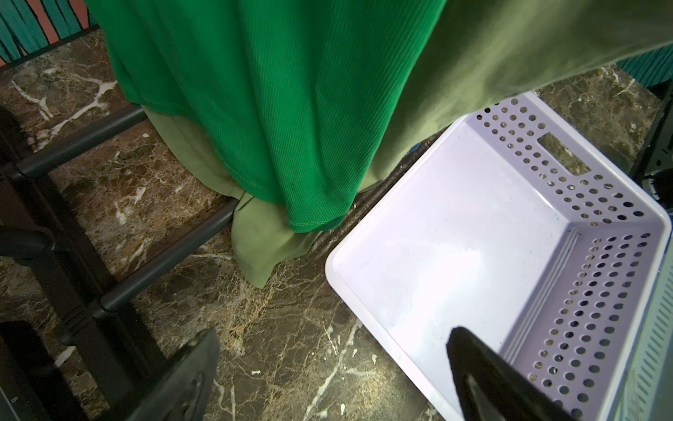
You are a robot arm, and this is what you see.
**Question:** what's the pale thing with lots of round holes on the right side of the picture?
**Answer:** a light purple plastic basket

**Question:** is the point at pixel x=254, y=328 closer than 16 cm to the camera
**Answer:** No

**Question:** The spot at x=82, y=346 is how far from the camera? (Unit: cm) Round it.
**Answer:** 20

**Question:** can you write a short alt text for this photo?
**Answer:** Green fabric hangs beside an empty lavender plastic basket on a brown marbled surface.

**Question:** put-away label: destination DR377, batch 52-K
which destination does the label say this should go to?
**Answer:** the label says it should go to DR377.

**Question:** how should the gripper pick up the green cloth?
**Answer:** pinch a fold and lift gently

